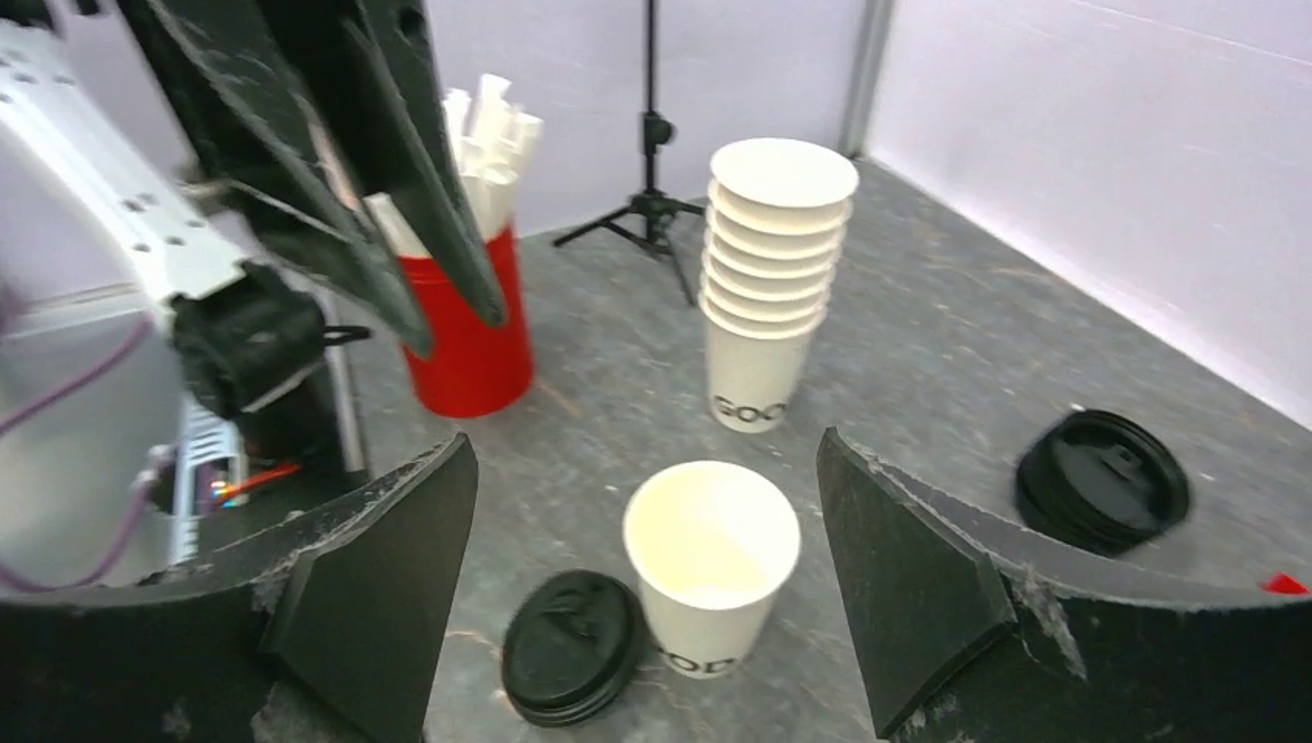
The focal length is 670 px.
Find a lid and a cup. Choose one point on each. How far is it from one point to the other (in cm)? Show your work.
Lid: pixel (576, 635), depth ≈ 39.2 cm
Cup: pixel (712, 533), depth ≈ 39.1 cm
Difference in the image plane ≈ 10.0 cm
Depth difference = 39.2 − 39.1 = 0.1 cm
Straight-line distance = √(difference in the image plane² + depth difference²) = √(10.0² + 0.1²) = 10.0 cm
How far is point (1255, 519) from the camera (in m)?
0.479
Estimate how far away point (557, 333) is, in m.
0.634
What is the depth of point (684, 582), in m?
0.396
